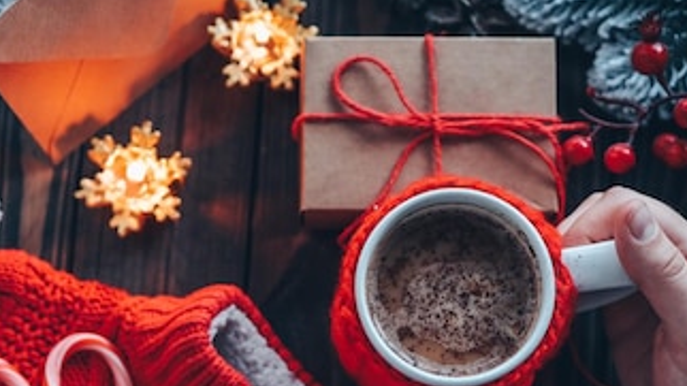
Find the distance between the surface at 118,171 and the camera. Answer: About 89.5 cm
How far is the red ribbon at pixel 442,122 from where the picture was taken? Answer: About 85.6 cm
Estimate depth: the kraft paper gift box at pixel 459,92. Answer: About 86.1 cm
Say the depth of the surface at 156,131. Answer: About 91.7 cm
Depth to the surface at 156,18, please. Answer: About 87.5 cm
